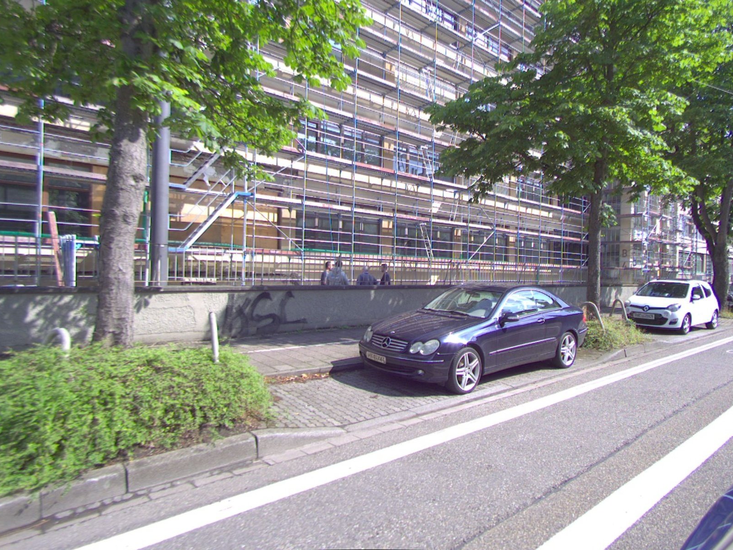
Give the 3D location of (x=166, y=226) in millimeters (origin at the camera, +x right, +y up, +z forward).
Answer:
(-7422, 1750, 16922)

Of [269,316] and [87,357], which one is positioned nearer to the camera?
[87,357]

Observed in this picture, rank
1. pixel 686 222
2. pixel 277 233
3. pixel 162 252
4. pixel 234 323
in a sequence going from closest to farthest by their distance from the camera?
pixel 234 323, pixel 162 252, pixel 277 233, pixel 686 222

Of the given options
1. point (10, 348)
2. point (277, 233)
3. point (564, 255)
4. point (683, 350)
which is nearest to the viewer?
point (10, 348)

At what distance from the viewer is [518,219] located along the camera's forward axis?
31.3 metres

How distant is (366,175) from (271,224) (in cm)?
574

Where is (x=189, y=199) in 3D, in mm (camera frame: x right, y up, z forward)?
(-6739, 2778, 17404)

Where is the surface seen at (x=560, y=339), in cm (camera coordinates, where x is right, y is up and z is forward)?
(332, -107, 775)

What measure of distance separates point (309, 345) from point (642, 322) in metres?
9.73

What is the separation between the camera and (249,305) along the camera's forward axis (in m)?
9.16

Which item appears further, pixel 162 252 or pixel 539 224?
pixel 539 224

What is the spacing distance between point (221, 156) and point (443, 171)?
492 cm

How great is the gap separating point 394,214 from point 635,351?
13871 millimetres

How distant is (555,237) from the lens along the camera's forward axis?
32844 mm

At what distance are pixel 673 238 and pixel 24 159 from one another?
160 feet

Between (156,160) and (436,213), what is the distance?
14840 millimetres

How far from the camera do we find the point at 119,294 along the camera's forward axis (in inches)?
302

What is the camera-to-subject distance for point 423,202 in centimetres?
2521

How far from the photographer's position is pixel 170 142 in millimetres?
4490

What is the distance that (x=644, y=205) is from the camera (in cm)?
3759

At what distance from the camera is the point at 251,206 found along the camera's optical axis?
19022 millimetres

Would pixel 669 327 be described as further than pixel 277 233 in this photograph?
No

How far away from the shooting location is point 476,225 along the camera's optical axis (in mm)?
26014
